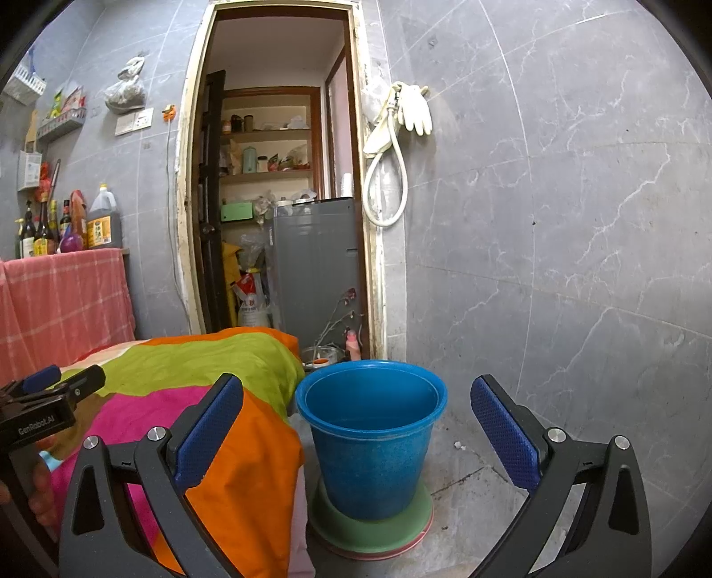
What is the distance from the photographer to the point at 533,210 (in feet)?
1.570

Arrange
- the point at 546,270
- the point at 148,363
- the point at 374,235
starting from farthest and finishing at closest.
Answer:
the point at 374,235 → the point at 546,270 → the point at 148,363

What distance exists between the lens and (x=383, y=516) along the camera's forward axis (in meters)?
0.416

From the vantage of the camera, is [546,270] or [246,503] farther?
[546,270]

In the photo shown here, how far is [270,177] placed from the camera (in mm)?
2031

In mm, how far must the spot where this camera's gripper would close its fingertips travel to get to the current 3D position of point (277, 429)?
205

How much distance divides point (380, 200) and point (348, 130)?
0.913 metres

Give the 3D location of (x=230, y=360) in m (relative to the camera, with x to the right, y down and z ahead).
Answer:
(-0.187, 0.097, 0.379)

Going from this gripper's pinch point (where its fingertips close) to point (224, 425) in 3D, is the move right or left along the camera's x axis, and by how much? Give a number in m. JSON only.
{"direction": "left", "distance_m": 0.052}

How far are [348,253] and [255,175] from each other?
1.212 m

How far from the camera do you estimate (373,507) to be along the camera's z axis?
0.403m

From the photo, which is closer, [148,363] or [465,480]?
[148,363]

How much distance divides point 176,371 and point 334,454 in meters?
0.282

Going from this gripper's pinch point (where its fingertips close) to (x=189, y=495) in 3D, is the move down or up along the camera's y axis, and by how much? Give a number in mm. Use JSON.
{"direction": "down", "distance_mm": 134}

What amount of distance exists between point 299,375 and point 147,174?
88.1 cm

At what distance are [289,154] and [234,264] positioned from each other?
3.452 feet

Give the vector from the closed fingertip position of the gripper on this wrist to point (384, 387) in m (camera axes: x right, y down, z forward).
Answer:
(0.067, 0.164, 0.446)

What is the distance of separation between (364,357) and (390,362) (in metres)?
0.690

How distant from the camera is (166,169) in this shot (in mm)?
722

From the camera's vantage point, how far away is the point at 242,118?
1.834 m

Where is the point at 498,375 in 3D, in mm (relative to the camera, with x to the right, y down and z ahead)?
(389, 212, 641)

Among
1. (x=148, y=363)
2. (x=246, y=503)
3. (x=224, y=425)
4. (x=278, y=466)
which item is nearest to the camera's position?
(x=224, y=425)

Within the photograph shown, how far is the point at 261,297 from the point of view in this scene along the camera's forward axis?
181.9 centimetres

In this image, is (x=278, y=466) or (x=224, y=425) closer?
(x=224, y=425)

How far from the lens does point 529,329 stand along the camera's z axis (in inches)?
20.98

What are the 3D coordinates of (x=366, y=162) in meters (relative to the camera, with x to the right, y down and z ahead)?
(0.049, -0.525, 0.976)

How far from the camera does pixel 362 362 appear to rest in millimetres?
592
